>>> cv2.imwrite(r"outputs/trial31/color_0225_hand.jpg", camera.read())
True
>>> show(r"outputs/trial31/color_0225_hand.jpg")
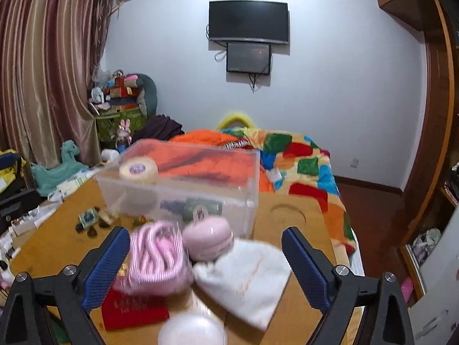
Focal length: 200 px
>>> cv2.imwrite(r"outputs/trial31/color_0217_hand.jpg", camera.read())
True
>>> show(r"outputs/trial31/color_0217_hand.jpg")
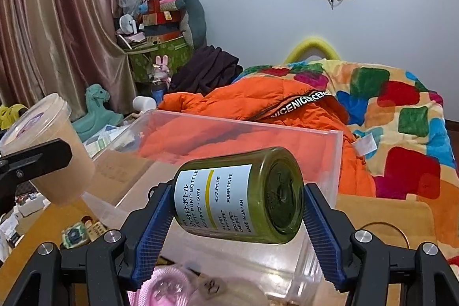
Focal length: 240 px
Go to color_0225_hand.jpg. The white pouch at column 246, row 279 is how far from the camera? The white pouch at column 246, row 279 sits about 18.1 cm away.
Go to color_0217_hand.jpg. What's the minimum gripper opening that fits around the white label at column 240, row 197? 2.6 cm
